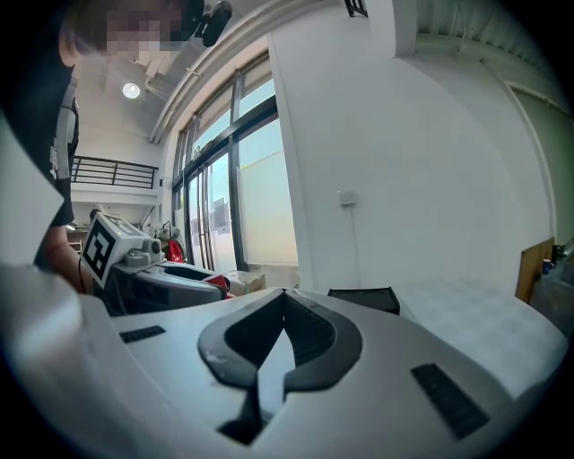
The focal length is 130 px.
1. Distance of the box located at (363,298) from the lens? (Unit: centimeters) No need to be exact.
41 cm
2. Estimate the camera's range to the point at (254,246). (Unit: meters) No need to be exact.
1.55 m
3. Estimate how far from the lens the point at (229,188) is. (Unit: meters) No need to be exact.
1.68 m
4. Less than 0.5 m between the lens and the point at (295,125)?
nope
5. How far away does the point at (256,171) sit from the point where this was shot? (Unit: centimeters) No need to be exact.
153 cm
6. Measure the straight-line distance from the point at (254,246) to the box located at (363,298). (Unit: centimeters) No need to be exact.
132 cm
